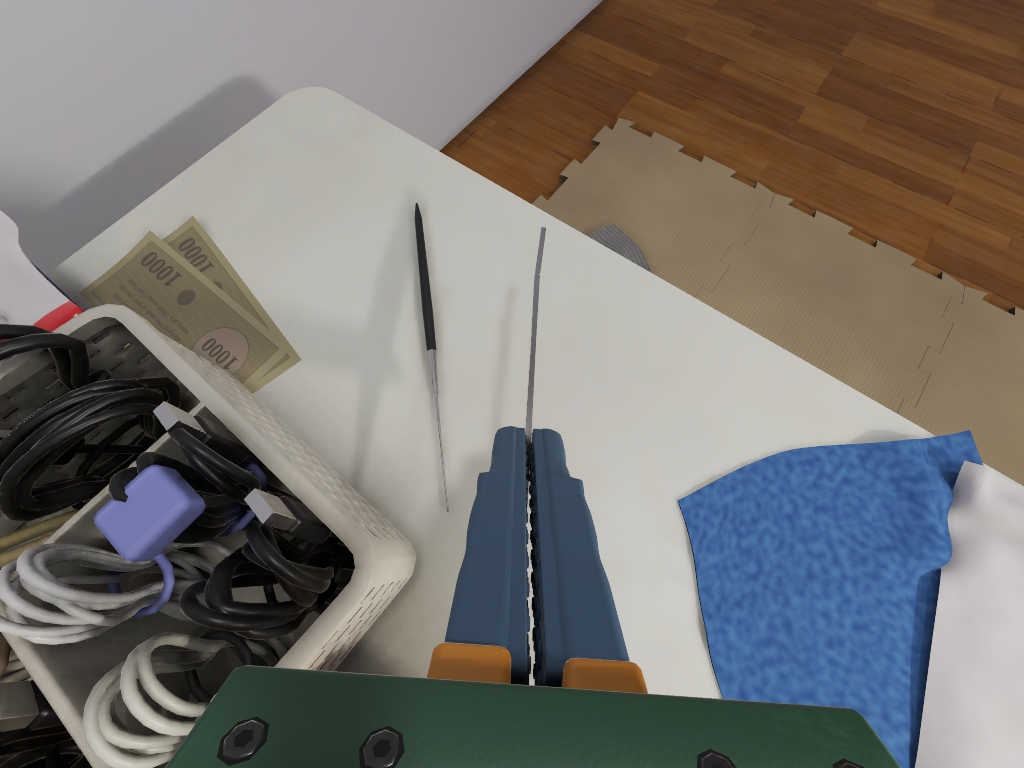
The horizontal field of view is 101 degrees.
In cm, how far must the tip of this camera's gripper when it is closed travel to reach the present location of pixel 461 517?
6.9

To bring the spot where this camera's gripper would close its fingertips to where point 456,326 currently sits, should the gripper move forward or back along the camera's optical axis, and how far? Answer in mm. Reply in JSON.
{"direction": "forward", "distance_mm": 83}

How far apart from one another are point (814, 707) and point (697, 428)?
182 millimetres

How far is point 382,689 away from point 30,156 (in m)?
0.534

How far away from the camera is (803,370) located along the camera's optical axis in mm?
236

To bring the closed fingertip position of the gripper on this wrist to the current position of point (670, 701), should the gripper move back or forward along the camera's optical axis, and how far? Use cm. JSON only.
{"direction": "back", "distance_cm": 11.3}

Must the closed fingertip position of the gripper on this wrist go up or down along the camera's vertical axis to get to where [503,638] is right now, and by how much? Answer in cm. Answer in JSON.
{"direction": "down", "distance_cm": 1.8}

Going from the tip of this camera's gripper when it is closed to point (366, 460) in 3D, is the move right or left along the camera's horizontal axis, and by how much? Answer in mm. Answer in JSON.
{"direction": "left", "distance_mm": 82}

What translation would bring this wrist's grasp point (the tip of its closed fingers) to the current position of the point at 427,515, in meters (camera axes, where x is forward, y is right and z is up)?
(0.046, -0.048, -0.041)

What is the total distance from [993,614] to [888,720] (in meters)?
0.065

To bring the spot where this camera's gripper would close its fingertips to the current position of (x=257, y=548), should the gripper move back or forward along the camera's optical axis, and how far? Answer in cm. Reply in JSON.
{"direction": "back", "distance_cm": 4.4}

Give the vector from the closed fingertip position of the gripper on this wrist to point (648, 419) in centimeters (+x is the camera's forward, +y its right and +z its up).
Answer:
(6.1, 6.7, 0.6)

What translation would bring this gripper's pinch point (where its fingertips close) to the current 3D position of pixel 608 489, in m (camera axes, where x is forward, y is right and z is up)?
(0.049, 0.043, -0.029)

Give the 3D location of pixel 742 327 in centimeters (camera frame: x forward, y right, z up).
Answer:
(24.6, 13.3, 3.3)

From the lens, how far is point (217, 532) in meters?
0.146

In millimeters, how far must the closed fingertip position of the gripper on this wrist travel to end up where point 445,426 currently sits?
75

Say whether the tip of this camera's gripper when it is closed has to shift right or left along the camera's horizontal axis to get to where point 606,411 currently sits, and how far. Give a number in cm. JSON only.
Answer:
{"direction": "right", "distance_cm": 4.5}

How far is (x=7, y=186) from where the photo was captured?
0.350 m

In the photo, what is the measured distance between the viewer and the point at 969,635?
0.600ft

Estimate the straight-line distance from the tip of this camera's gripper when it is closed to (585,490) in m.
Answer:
0.065
